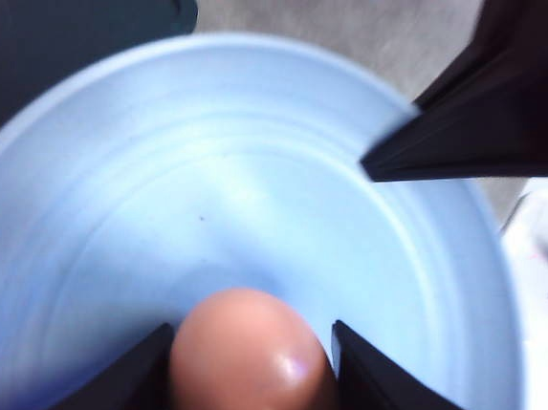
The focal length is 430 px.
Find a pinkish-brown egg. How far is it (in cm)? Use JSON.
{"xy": [253, 389], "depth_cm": 9.7}
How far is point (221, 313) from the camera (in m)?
0.107
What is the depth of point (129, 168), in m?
0.135
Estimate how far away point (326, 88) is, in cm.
15.4
